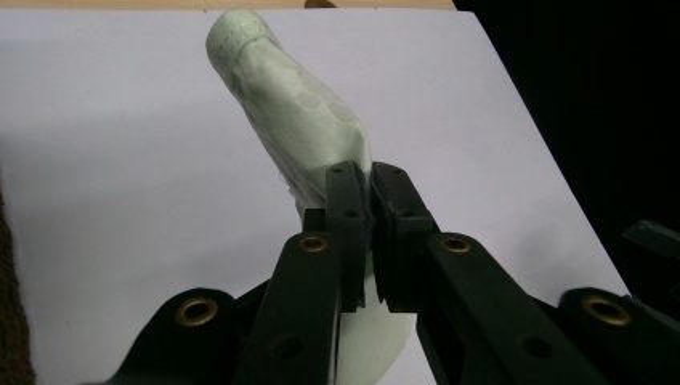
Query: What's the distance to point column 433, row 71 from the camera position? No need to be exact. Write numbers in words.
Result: Forty-three centimetres
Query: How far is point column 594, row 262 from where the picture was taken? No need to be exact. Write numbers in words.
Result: Forty-five centimetres
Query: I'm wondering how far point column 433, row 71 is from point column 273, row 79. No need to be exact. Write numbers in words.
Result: Thirty-seven centimetres
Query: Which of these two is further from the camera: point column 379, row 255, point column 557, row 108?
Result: Point column 557, row 108
